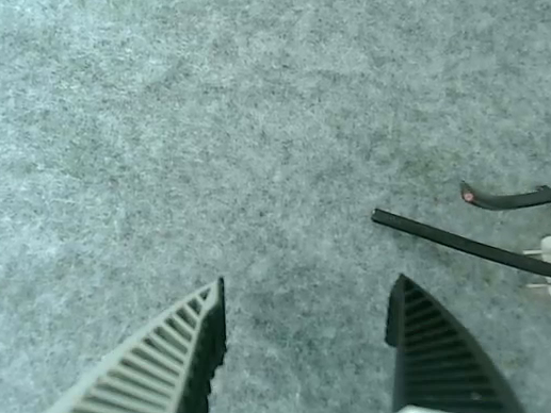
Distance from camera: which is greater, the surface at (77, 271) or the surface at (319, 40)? The surface at (319, 40)
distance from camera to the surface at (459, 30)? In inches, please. 8.3 inches
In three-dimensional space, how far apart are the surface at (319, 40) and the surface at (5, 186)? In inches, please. 5.2 inches
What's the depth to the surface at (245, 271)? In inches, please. 6.9 inches
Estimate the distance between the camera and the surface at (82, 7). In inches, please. 7.5 inches
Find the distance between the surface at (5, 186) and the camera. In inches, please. 6.8 inches
